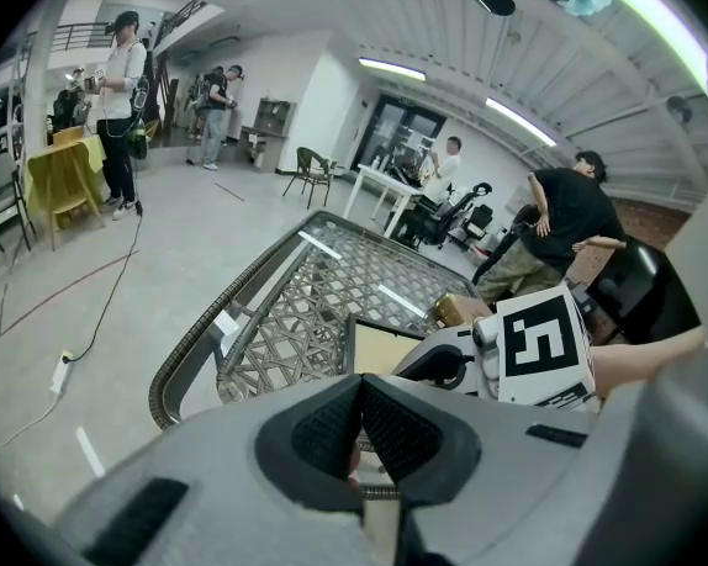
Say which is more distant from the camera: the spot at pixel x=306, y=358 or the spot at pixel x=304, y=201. The spot at pixel x=304, y=201
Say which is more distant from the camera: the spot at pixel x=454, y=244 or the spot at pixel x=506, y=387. The spot at pixel x=454, y=244
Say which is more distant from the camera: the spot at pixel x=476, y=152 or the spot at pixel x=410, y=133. The spot at pixel x=410, y=133
